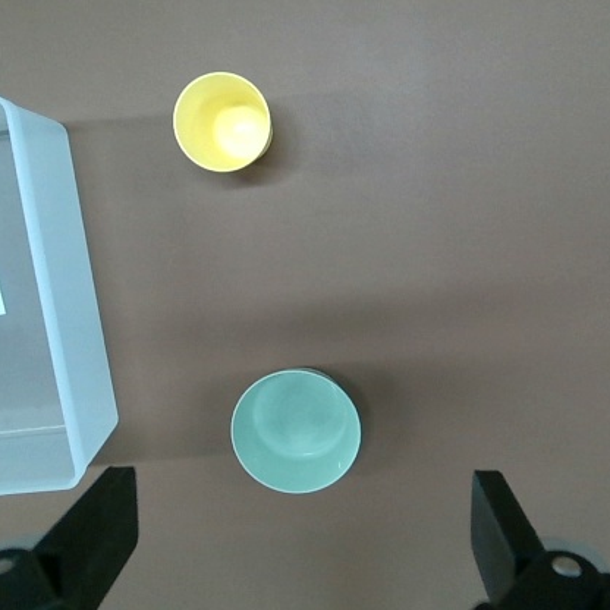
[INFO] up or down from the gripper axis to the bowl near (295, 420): Down.
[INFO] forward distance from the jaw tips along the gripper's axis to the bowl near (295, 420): 39.6 cm.
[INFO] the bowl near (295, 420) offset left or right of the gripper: 3.8 cm left.
